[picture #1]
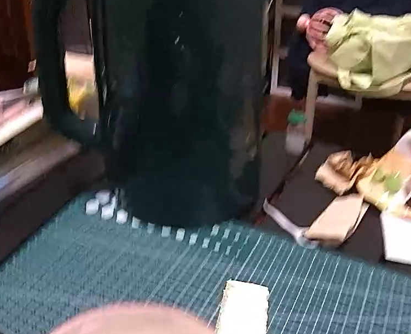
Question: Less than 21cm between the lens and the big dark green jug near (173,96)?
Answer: nope

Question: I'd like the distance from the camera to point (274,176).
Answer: 43.7cm

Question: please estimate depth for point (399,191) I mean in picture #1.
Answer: 37.6cm

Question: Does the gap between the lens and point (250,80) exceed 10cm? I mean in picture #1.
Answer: yep

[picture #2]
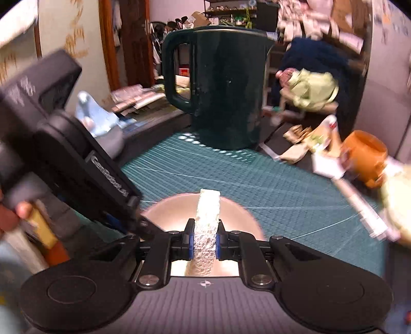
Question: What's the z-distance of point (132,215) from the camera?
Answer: 11.8cm

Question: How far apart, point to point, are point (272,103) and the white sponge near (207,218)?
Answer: 123.7cm

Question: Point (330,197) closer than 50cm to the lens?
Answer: yep

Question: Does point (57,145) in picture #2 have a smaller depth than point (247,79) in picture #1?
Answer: yep

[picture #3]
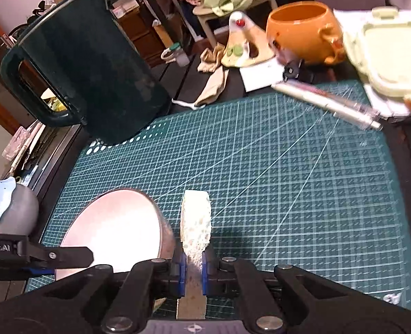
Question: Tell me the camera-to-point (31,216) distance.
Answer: 34.3cm

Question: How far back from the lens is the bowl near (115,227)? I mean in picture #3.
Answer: 20.0cm

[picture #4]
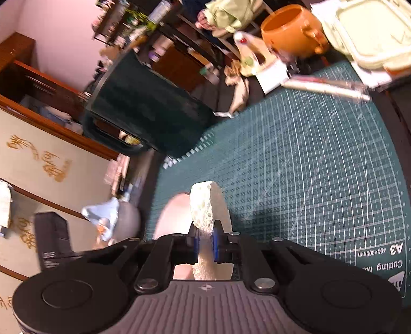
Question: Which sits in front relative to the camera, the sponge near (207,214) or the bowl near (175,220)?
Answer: the sponge

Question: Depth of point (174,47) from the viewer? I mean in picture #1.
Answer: 29.4cm

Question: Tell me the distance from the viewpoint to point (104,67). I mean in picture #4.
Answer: 175.2cm

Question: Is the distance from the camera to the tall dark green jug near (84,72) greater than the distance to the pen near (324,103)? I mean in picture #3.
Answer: yep

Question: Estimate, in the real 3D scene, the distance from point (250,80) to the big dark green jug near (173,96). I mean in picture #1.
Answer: 6.4cm

